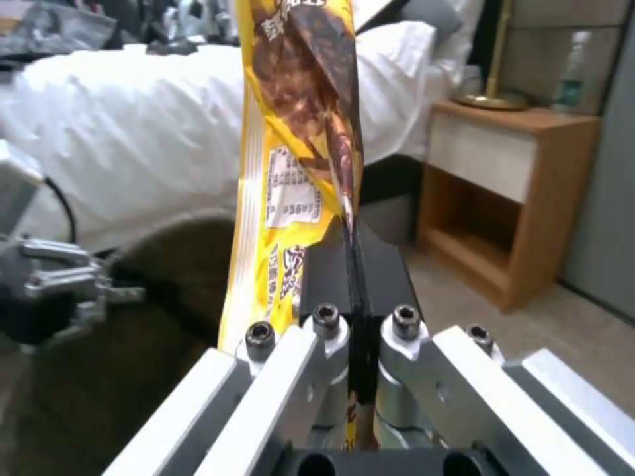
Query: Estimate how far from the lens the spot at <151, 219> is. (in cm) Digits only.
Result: 77
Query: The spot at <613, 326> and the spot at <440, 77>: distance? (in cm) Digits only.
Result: 79
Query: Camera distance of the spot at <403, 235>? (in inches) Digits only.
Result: 50
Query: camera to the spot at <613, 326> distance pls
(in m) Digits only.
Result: 0.97
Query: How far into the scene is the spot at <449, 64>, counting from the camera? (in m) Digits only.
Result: 1.09
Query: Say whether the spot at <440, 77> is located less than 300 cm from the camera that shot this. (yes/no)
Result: Yes.
